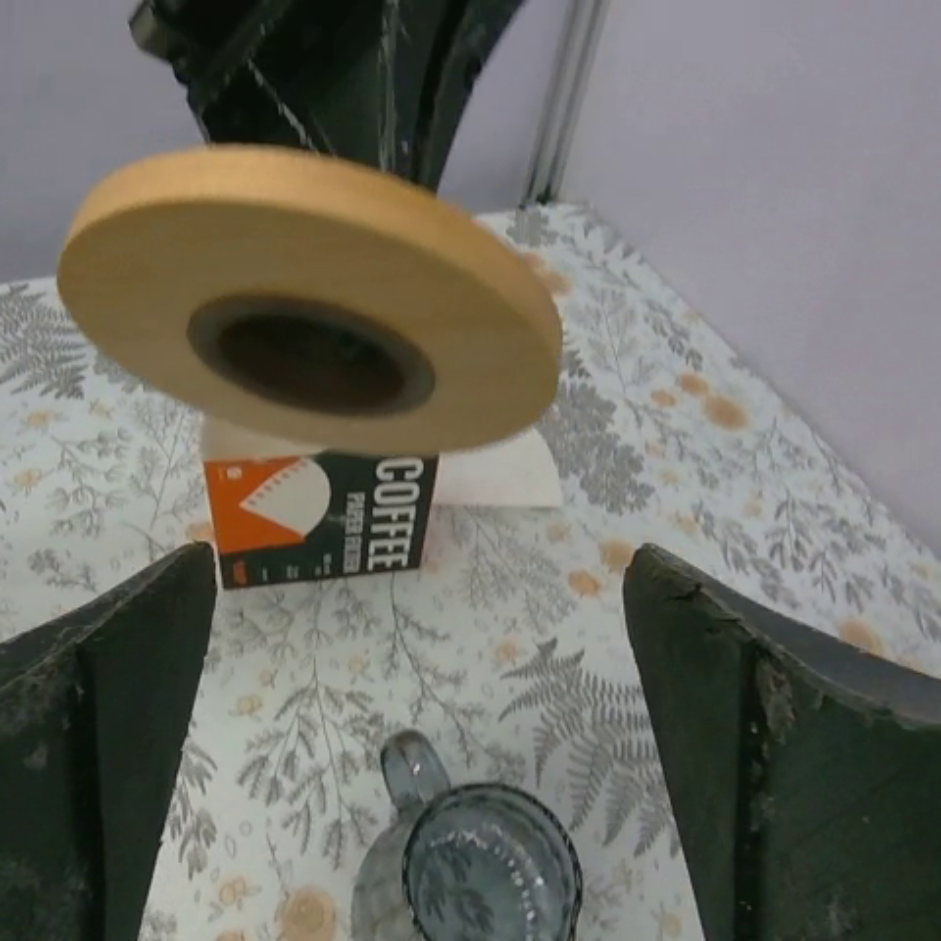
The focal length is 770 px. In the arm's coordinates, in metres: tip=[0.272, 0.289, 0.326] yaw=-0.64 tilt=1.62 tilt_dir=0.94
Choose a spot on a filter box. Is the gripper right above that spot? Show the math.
Filter box: at (318, 520)
Spot straight below the gripper: (330, 925)
Offset right in the picture ≈ -0.024 m
Offset up in the picture ≈ 0.201 m
Picture right, in the arm's axes = (cos(yaw), sin(yaw)) = (cos(-0.64), sin(-0.64)) = (0.802, -0.597)
Picture up, in the arm's axes = (-sin(yaw), cos(yaw)) = (0.597, 0.802)
Move = offset right × picture right + offset up × picture up = -0.024 × (0.802, -0.597) + 0.201 × (0.597, 0.802) = (0.101, 0.176) m
Target = tip + move = (0.272, 0.289) + (0.101, 0.176) = (0.373, 0.465) m
Distance to move = √(0.101² + 0.176²) = 0.203 m
Lined up (within 0.02 m)? 0.203 ≥ 0.02, so no
